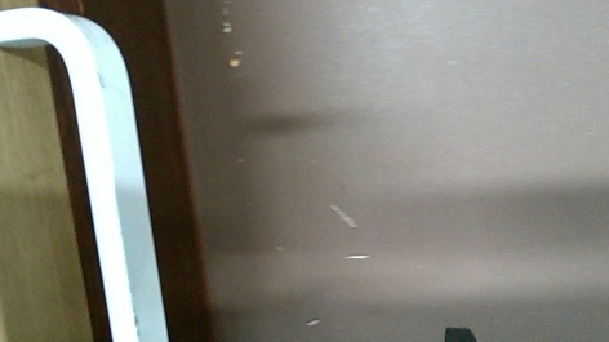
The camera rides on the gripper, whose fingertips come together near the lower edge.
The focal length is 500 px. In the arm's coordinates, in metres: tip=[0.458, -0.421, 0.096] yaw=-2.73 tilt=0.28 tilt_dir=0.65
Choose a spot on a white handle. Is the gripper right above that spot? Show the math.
White handle: pixel (92, 57)
Spot straight below the gripper: (365, 238)
Gap right in the picture ≈ -0.036 m
Gap up in the picture ≈ 0.092 m
Picture right, in the arm's axes = (cos(yaw), sin(yaw)) = (cos(-2.73), sin(-2.73)) = (-0.916, -0.400)
Picture up, in the arm's axes = (-sin(yaw), cos(yaw)) = (0.400, -0.916)
Move = gap right × picture right + gap up × picture up = -0.036 × (-0.916, -0.400) + 0.092 × (0.400, -0.916) = (0.070, -0.070) m
Goal = tip + move = (0.458, -0.421) + (0.070, -0.070) = (0.528, -0.491) m
Distance to move = √(0.070² + (-0.070)²) = 0.099 m
Lined up (within 0.02 m)? 0.099 ≥ 0.02, so no
